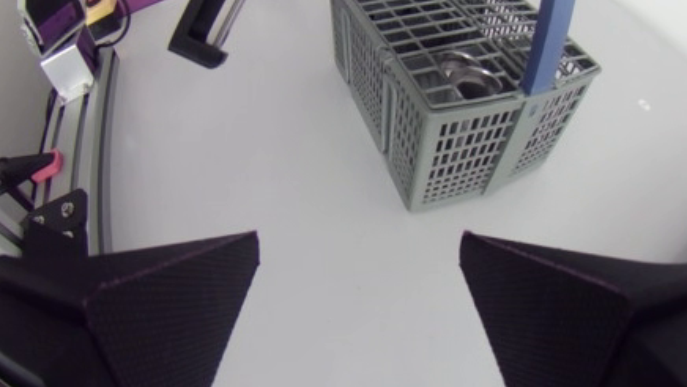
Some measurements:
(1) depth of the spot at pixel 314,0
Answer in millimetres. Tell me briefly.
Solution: The range from the camera to the spot at pixel 314,0 is 469 millimetres.
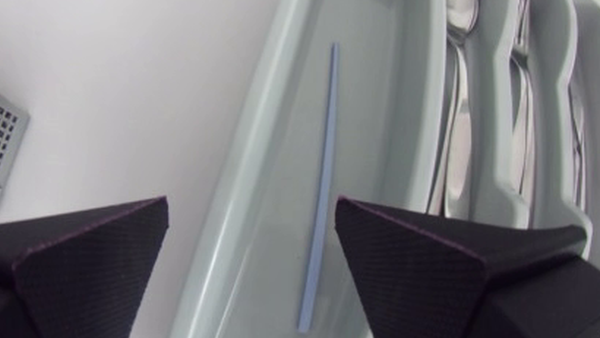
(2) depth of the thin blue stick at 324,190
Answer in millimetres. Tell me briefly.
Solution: The range from the camera to the thin blue stick at 324,190 is 187 millimetres.
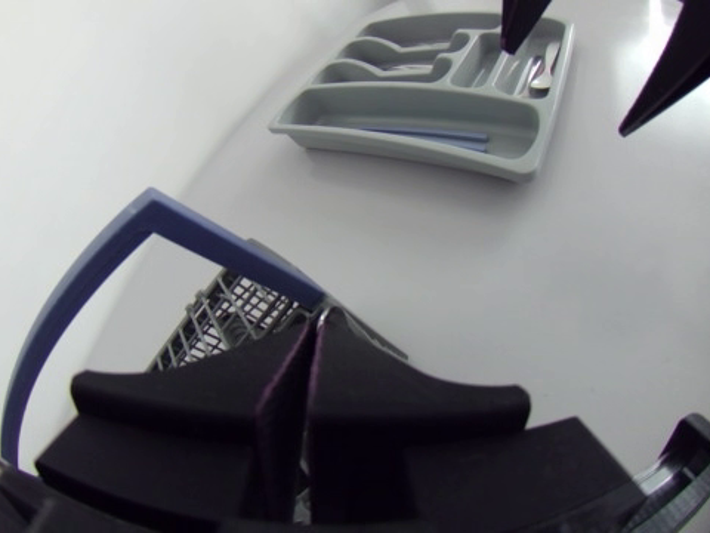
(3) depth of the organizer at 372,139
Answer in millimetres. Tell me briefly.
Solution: The range from the camera to the organizer at 372,139 is 316 millimetres.
